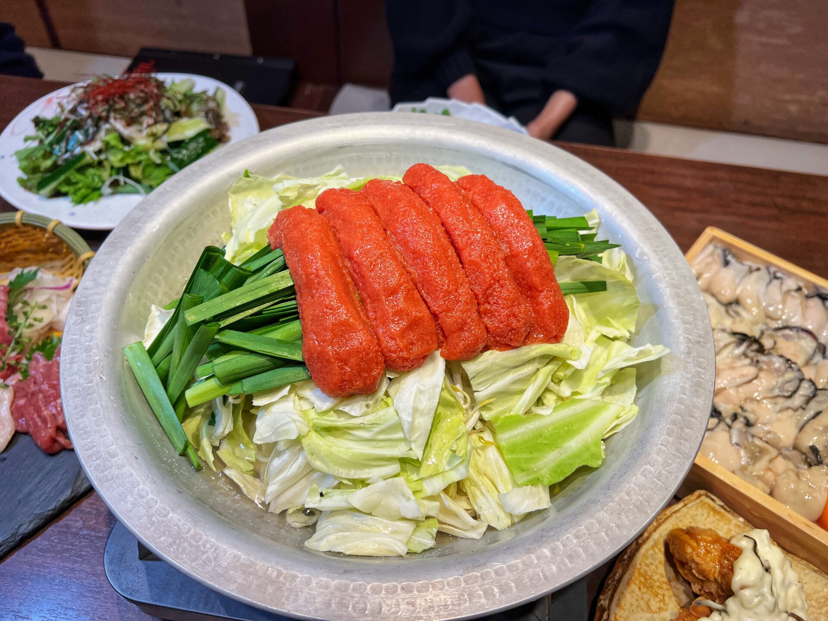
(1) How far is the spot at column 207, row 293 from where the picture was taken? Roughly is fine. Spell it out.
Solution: Eleven inches.
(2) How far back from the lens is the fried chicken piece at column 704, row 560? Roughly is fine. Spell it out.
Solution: Eleven inches.
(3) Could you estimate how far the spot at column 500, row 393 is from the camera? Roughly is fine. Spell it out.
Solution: Twelve inches.
